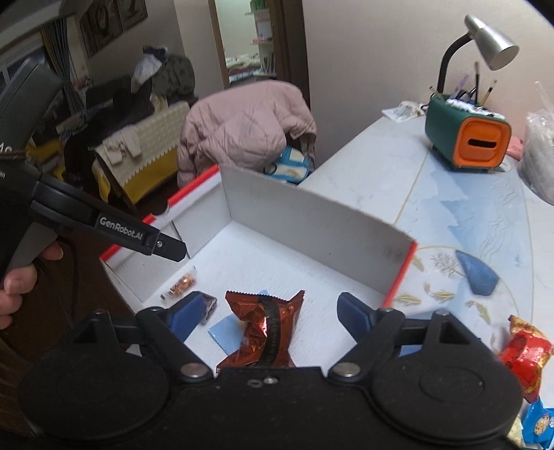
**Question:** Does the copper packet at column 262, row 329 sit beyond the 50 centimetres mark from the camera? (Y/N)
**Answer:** N.

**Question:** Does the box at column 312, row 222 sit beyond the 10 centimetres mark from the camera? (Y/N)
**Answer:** Y.

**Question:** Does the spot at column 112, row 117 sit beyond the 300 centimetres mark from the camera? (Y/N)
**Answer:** N.

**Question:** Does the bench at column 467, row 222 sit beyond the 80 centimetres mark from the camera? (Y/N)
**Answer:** N.

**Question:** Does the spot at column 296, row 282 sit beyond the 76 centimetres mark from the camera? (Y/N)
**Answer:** N.

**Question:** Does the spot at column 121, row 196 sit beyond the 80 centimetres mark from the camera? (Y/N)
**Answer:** Y.

